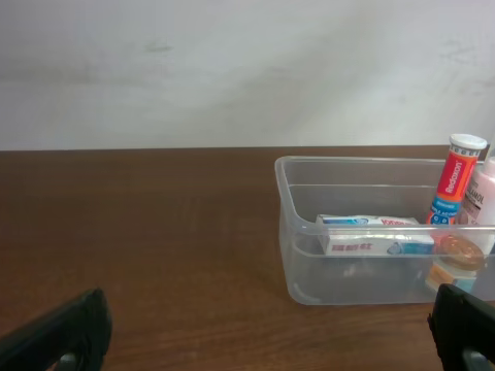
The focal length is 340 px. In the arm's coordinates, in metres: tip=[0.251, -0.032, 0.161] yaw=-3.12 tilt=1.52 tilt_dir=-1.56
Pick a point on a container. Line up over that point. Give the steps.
Container: pixel (331, 186)
Going straight down, the gripper lands: below the picture
Gap right in the picture ≈ 0.075 m
Gap up in the picture ≈ 0.269 m
Picture right, in the arm's axes = (cos(yaw), sin(yaw)) = (cos(-3.12), sin(-3.12)) = (-1.000, -0.022)
Picture up, in the arm's axes = (-sin(yaw), cos(yaw)) = (0.022, -1.000)
Move = gap right × picture right + gap up × picture up = 0.075 × (-1.000, -0.022) + 0.269 × (0.022, -1.000) = (-0.069, -0.271) m
Target = tip + move = (0.251, -0.032) + (-0.069, -0.271) = (0.182, -0.303) m
Distance to move = √((-0.069)² + (-0.271)²) = 0.280 m
Lined up to begin with (within 0.02 m)? 0.280 ≥ 0.02, so no
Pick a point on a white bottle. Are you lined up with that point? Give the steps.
White bottle: pixel (492, 191)
Going straight down, the gripper lands: below the picture
Gap right in the picture ≈ 0.238 m
Gap up in the picture ≈ 0.237 m
Picture right, in the arm's axes = (cos(yaw), sin(yaw)) = (cos(-3.12), sin(-3.12)) = (-1.000, -0.022)
Picture up, in the arm's axes = (-sin(yaw), cos(yaw)) = (0.022, -1.000)
Move = gap right × picture right + gap up × picture up = 0.238 × (-1.000, -0.022) + 0.237 × (0.022, -1.000) = (-0.233, -0.242) m
Target = tip + move = (0.251, -0.032) + (-0.233, -0.242) = (0.018, -0.274) m
Distance to move = √((-0.233)² + (-0.242)²) = 0.336 m
Lined up (within 0.02 m)? 0.336 ≥ 0.02, so no
